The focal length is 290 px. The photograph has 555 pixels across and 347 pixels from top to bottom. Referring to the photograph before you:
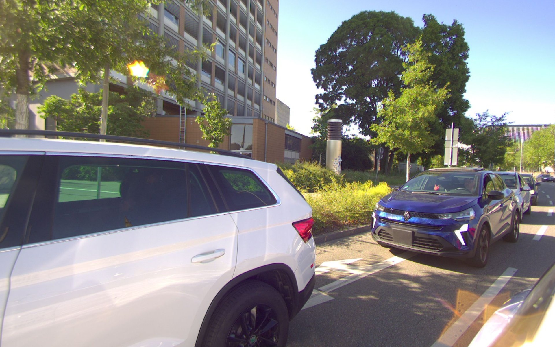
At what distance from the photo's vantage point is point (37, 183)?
1.30 m

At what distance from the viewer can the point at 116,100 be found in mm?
22047

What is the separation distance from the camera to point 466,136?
19.3m

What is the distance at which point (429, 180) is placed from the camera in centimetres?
675

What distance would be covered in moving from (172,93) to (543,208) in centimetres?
1577

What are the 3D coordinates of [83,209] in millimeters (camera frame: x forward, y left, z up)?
(2613, 1733, -348)

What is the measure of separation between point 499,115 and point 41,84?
3462 cm

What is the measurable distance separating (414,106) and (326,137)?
37.9 feet

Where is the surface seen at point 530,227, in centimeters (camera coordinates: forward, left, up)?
(800, -717, -153)

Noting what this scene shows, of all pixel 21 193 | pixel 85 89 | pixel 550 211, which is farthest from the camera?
pixel 550 211

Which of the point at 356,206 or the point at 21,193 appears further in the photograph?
the point at 356,206

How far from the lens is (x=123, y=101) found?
72.3 feet

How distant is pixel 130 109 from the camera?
20535 millimetres

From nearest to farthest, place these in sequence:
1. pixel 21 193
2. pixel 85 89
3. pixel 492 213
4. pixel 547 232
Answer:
pixel 21 193 → pixel 85 89 → pixel 492 213 → pixel 547 232

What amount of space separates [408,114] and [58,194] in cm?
1081

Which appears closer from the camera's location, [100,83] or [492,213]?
[100,83]

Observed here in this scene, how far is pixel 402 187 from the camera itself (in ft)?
19.7

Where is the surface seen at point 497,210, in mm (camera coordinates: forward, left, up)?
(5163, -4032, -693)

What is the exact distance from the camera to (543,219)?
9.30 meters

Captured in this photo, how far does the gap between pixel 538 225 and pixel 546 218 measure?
1888mm

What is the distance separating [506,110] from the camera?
89.1 ft

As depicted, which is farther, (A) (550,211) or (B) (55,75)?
(A) (550,211)

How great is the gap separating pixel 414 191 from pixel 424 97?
6334mm
